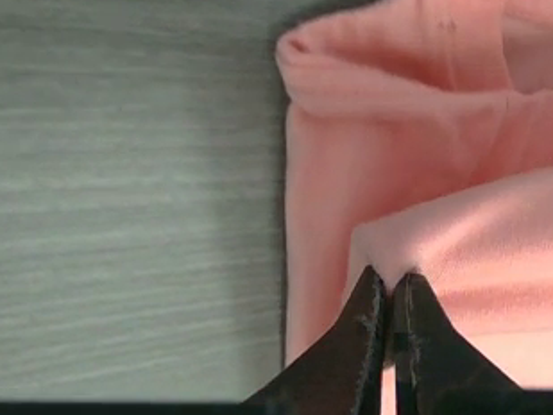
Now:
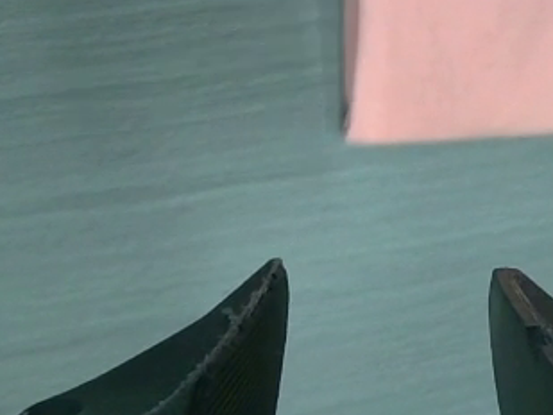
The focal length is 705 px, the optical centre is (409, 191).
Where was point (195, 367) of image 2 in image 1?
on the gripper
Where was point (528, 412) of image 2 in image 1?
on the gripper
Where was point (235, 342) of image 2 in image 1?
on the gripper
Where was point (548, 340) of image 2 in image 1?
on the gripper
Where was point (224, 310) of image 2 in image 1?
on the gripper
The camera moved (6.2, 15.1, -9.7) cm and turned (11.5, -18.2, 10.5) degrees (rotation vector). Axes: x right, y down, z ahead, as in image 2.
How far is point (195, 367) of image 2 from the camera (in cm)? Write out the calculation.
Same point in image 1: it moves with the camera, so can't triangulate
Depth by eye ~ 8.9 cm
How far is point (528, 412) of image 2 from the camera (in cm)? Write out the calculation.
Same point in image 1: it moves with the camera, so can't triangulate
Depth by eye ~ 10.6 cm
